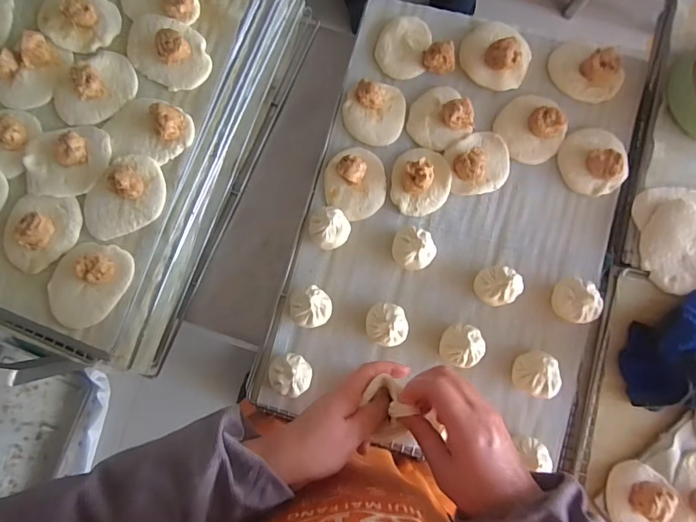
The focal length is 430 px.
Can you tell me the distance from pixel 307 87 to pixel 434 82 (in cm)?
19.2

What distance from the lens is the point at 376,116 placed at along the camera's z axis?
1.973 feet

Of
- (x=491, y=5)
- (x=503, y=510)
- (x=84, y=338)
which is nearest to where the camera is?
(x=503, y=510)

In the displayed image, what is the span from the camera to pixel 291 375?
0.524 metres

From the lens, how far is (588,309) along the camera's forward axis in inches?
21.76

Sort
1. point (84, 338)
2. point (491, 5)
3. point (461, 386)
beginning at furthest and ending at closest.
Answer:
1. point (491, 5)
2. point (84, 338)
3. point (461, 386)

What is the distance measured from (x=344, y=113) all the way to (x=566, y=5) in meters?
1.351

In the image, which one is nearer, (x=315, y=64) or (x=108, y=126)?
(x=108, y=126)

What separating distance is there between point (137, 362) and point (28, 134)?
0.311 m

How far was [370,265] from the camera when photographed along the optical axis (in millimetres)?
592

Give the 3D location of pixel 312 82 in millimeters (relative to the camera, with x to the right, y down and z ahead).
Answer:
(-58, -280, 674)

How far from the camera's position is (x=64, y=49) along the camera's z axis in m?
0.506

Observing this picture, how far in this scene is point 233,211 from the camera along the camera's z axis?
63.7 centimetres

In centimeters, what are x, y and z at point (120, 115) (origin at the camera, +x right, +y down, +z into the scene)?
(-28.2, -18.0, 50.9)

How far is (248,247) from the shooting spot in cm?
62.5

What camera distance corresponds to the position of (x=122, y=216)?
49.5cm

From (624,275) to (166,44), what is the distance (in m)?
0.646

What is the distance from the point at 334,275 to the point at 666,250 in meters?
0.422

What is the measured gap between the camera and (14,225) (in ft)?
1.566

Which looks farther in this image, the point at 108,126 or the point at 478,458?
the point at 108,126

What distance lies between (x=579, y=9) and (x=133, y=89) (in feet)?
5.018

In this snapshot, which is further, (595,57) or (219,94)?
(595,57)

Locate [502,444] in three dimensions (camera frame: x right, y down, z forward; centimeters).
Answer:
(12.0, 14.4, 35.2)
